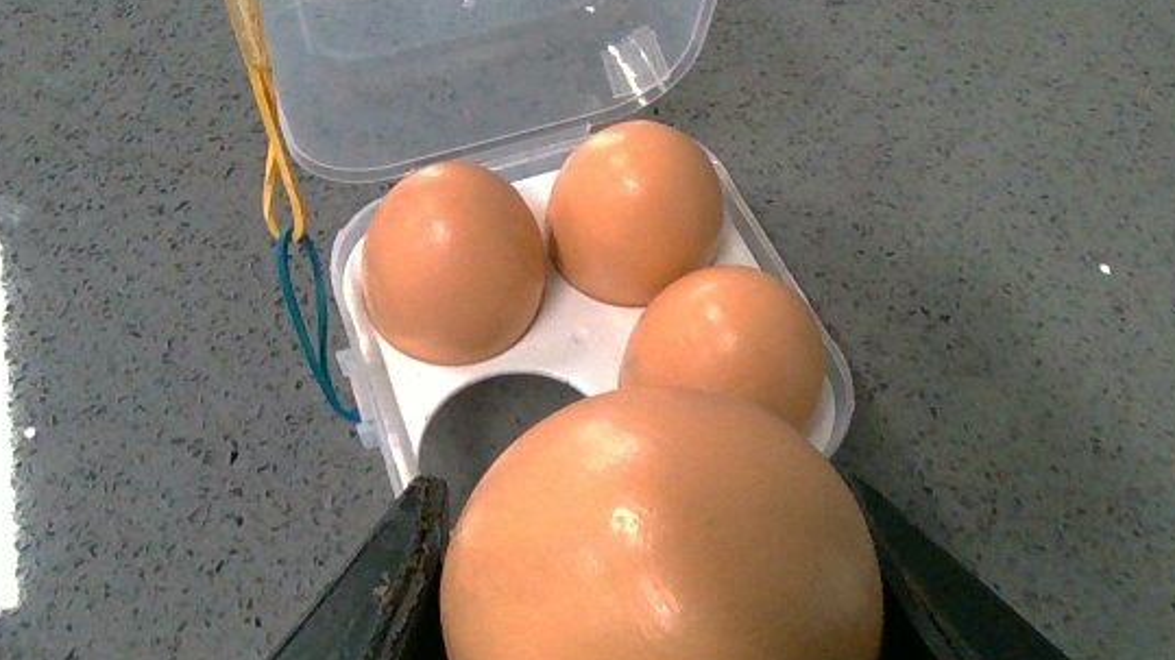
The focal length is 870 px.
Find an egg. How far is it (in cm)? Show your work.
Position in the image: (661, 587)
Endpoints: (441, 604), (881, 604)
Size in the image = 881 - 441 = 440 px
Physical size ≈ 4.0 cm
Depth = focal length × physical size / size in the image = 870 × 4.0 / 440 = 7.9 cm
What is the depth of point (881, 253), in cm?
25.7
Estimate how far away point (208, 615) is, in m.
0.194
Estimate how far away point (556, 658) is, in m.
0.073
